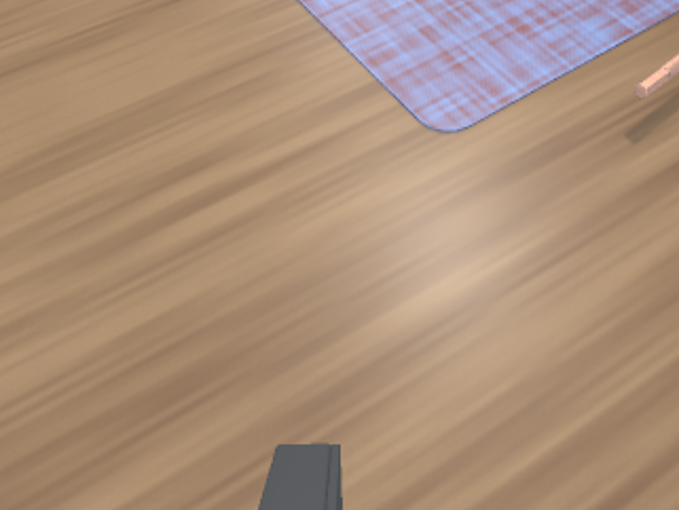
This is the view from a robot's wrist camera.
Please determine whether the point at (41, 250) is closer to the camera than the point at (457, 7). Yes.
How distant is the point at (197, 104) from the point at (53, 341)? Tell me briefly. Just about 7.6 cm.
Distance between the point at (405, 111) and the point at (487, 159) please
Answer in a sentence. I'd say 2.8 cm.
Give me the direct distance from the point at (170, 420) to the point at (457, 7). Tell me briefly. Roughly 14.9 cm in a straight line.
Estimate the camera's range to the point at (487, 159). Answer in a sentence. The depth is 18.0 cm.
At what distance from the camera does the point at (405, 111) appear? Answer in a sentence. I'd estimate 19.0 cm.
